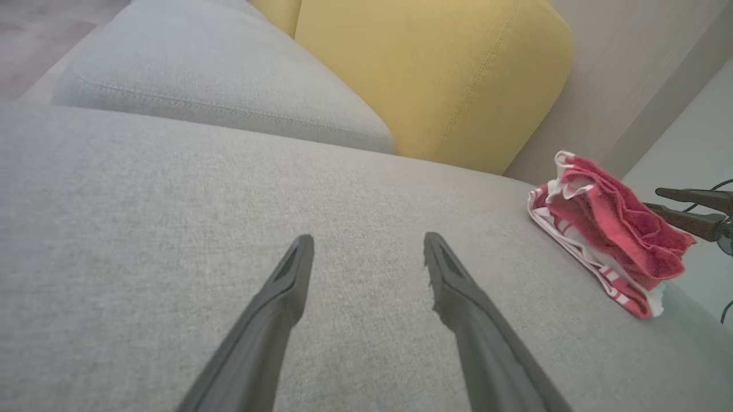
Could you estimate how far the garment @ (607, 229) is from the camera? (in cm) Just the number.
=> 25.7
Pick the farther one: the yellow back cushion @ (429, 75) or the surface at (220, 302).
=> yellow back cushion @ (429, 75)
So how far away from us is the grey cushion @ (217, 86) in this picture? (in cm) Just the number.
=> 41.2
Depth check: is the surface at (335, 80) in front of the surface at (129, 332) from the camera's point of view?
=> Nope.
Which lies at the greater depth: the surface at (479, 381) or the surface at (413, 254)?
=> surface at (413, 254)
